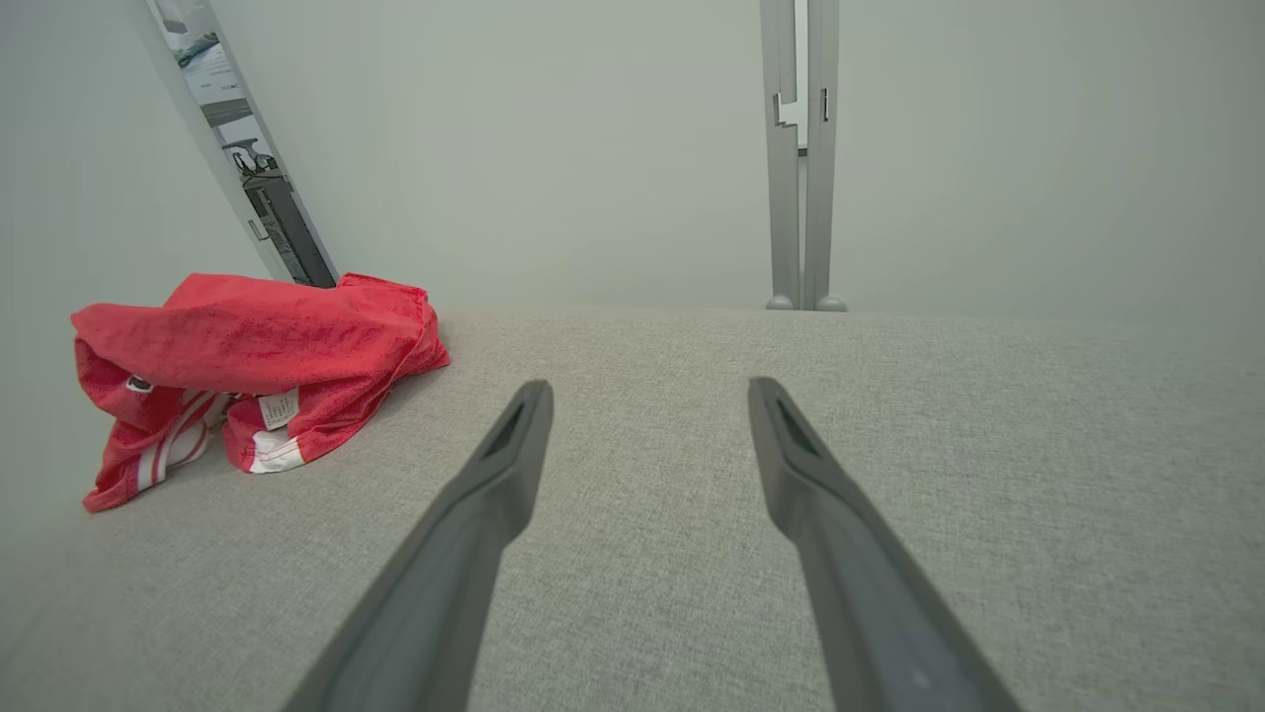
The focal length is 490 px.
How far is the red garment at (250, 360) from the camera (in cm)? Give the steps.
Real size ~ 13.9 cm
Edges: (231, 276), (275, 471)
Size in the image = sqrt((275 - 231)**2 + (471 - 276)**2) = 200 px
Distance from the camera = focal length * real size / size in the image = 490 * 13.9 / 200 = 34.1 cm
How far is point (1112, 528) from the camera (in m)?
0.183
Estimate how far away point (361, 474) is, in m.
0.301
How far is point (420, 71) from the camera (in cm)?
74.7
